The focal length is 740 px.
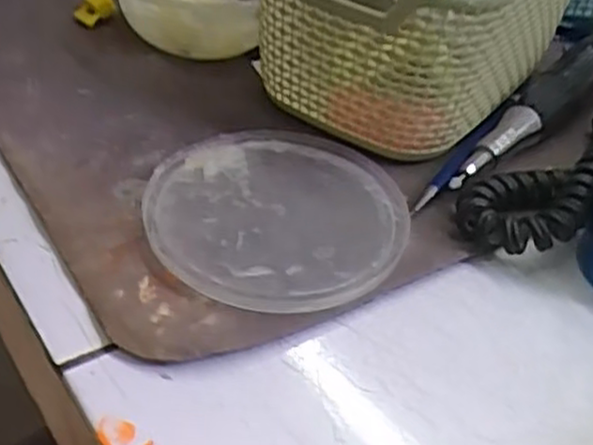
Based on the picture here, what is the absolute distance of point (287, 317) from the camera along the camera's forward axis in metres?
0.262

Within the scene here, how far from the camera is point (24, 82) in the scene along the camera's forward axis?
14.33 inches

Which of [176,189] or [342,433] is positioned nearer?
[342,433]

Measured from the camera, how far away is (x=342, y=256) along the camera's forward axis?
0.923ft

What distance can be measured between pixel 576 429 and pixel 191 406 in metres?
0.124

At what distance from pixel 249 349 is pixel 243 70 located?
19.0cm

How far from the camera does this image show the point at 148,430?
22.7 cm

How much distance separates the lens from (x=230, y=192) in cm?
30.9

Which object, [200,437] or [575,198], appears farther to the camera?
[575,198]

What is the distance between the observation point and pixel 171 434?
0.227m

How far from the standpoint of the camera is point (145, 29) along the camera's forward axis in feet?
1.330

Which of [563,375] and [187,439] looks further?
[563,375]

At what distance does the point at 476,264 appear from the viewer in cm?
29.8

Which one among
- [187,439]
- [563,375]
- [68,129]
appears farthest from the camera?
[68,129]

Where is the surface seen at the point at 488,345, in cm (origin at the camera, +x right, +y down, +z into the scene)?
(6.8, 4.4, 26.4)

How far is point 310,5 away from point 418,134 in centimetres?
7.1

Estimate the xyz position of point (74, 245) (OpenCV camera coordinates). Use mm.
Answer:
(-85, 9, 281)

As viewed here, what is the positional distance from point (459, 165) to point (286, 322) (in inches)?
4.38

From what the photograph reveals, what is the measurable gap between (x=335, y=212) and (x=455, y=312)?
0.205 feet

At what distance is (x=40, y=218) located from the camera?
0.955 ft

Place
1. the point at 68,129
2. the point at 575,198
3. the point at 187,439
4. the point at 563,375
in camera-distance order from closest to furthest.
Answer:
the point at 187,439 → the point at 563,375 → the point at 575,198 → the point at 68,129

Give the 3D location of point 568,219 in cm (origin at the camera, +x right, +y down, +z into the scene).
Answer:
(10.5, -0.1, 29.0)

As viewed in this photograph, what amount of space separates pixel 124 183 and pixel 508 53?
175mm
